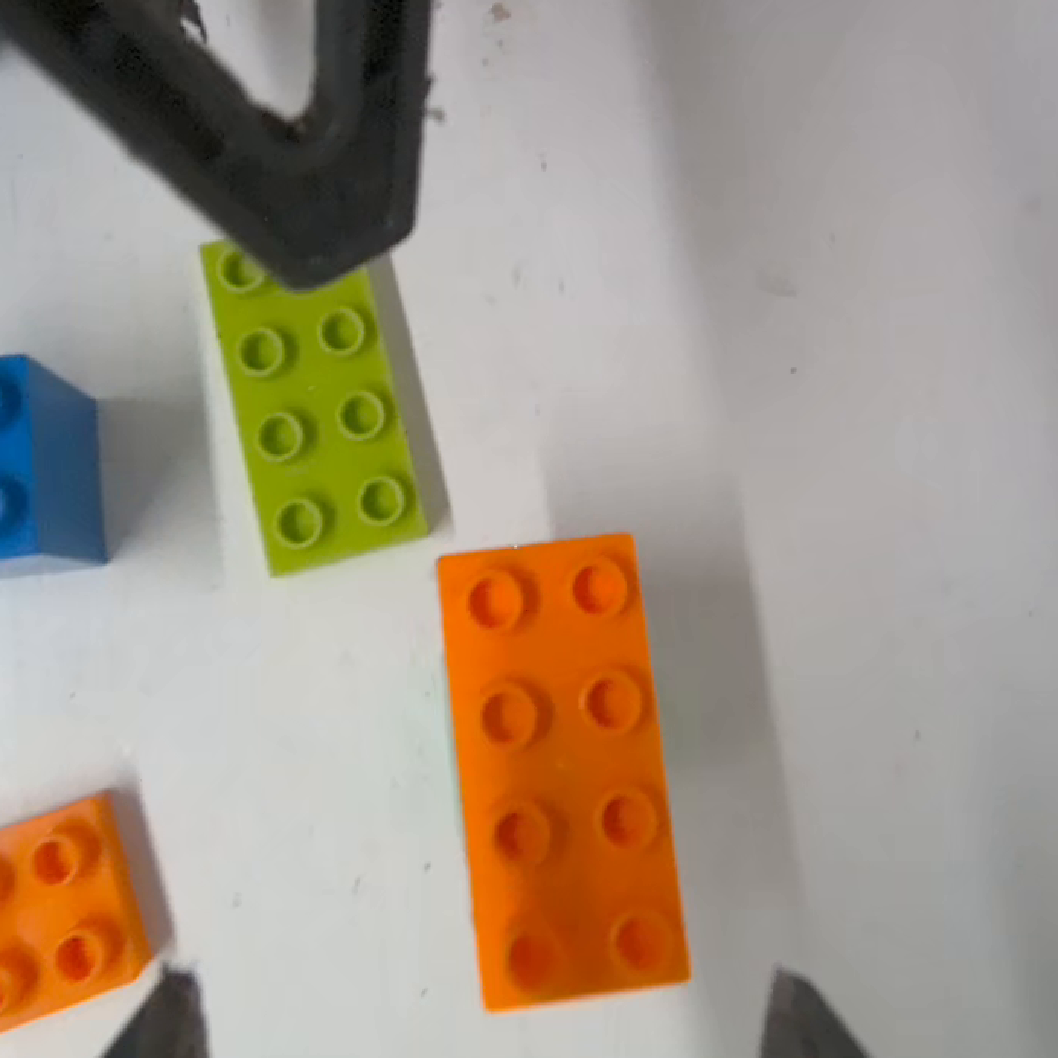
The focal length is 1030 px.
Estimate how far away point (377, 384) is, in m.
0.202
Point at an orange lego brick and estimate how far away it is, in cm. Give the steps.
Pixel: (563, 779)
Opposite edges: (460, 784), (663, 759)
Size in pixels = √((663 - 460)² + (784 - 759)²) = 205 px
True size ≈ 3.2 cm
Depth = focal length · true size / size in pixels = 1030 · 3.2 / 205 = 16.1 cm
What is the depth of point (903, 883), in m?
0.206
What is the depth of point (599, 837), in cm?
15.3
